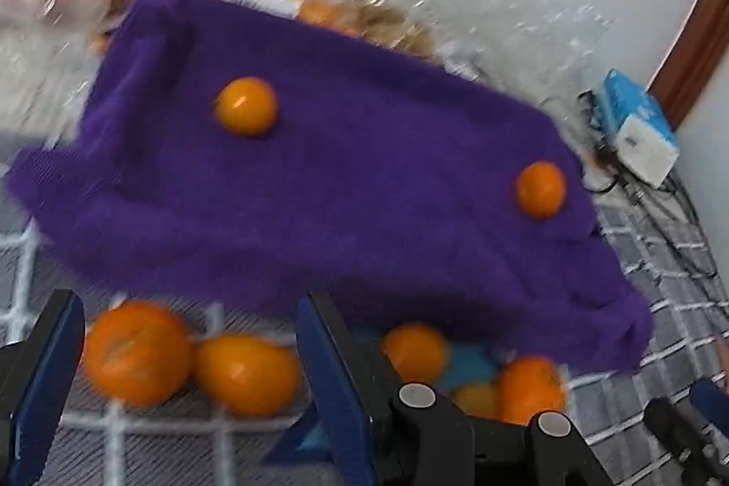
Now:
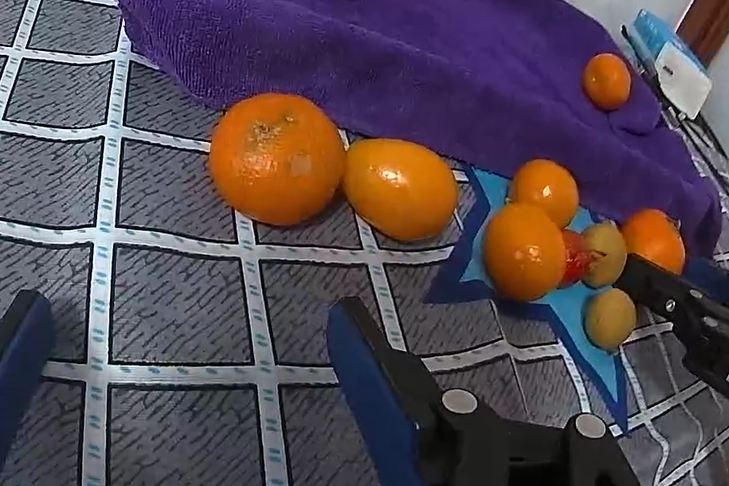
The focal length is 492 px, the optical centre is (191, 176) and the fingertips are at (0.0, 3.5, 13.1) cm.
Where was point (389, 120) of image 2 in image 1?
[257, 298]
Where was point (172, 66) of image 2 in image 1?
[65, 258]
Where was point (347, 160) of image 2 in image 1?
[196, 356]
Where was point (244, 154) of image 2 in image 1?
[104, 361]
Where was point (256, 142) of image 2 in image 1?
[113, 354]
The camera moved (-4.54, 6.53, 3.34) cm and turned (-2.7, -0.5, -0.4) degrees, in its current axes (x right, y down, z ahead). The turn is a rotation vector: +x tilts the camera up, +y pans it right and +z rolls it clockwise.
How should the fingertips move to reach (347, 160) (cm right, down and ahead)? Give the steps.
Same point in image 1: (196, 356)
Lens distortion: small
Without the rotation = (196, 356) rotated by (2.7, 0.5, 0.4) degrees = (199, 330)
Parallax in y = 330 - 160 = 170 px
Pixels from centre = 330 - 176 = 154 px
Depth = (focal length * move down - pixels from centre * move ahead) / parallax = (492 * 6.53 - 154 * 3.34) / 170 = (3212.76 - 514.36) / 170 = 2698.4 / 170 = 15.9 cm
Right of the camera ≈ 5.2 cm
Down from the camera ≈ -0.5 cm
From the fingertips = (right, down, depth) - fingertips = (5.2, -0.5, 15.9) - (0.0, 3.5, 13.1) = (5.2, -4.0, 2.8) cm
Between the fingers? no
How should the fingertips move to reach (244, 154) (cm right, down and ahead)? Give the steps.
Same point in image 1: (104, 361)
Lens distortion: too large to triangulate
Depth by eye ≈ 13.7 cm
Right of the camera = (x - centre x) * depth / focal length = (244 - 191) * 13.7 / 492 = 1.5 cm
Down from the camera = (y - centre y) * depth / focal length = (154 - 176) * 13.7 / 492 = -0.6 cm
From the fingertips = (right, down, depth) - fingertips = (1.5, -0.6, 13.7) - (0.0, 3.5, 13.1) = (1.5, -4.1, 0.6) cm
Between the fingers? no
